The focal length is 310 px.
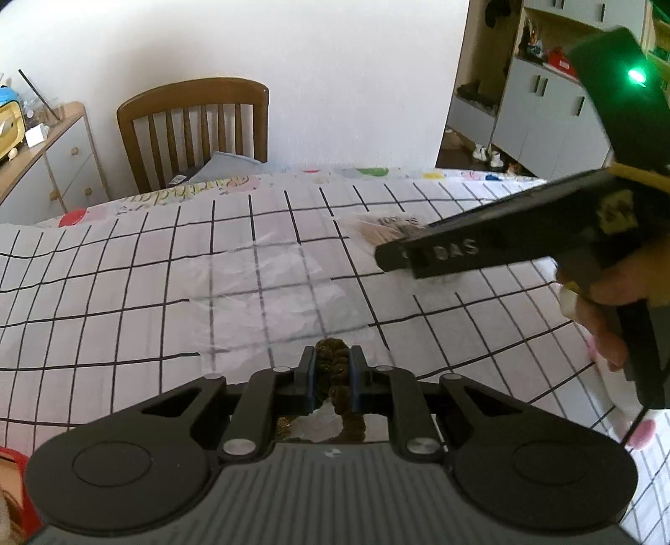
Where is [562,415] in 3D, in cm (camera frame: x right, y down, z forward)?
(16.9, 10.0, 16.8)

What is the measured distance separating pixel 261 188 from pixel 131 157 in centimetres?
71.9

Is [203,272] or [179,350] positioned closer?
[179,350]

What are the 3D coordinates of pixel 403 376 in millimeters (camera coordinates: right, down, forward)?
(23, 31, 94)

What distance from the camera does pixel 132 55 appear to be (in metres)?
0.571

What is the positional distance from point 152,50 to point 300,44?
17.17 inches

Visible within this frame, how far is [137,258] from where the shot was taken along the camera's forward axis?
9.48 inches

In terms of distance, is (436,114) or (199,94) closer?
(199,94)

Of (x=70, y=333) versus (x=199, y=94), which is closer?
(x=70, y=333)

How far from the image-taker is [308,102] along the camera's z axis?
2.911 ft

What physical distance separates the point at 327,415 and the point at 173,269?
171mm

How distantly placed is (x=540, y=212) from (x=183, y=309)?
223mm

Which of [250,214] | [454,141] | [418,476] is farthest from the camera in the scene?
[454,141]

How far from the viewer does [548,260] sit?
0.285 m

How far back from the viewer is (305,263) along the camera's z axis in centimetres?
25.1

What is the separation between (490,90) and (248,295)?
2.886 metres

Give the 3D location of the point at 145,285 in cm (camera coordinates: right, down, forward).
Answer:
(-15.2, 0.5, 22.2)

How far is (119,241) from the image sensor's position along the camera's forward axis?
254 mm

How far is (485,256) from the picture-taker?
0.106m

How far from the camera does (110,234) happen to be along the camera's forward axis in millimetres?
260

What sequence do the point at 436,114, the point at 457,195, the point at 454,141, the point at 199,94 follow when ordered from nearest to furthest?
the point at 457,195
the point at 199,94
the point at 436,114
the point at 454,141

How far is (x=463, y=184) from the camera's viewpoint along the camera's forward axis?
0.371 metres

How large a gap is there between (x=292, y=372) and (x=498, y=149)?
2.698 m
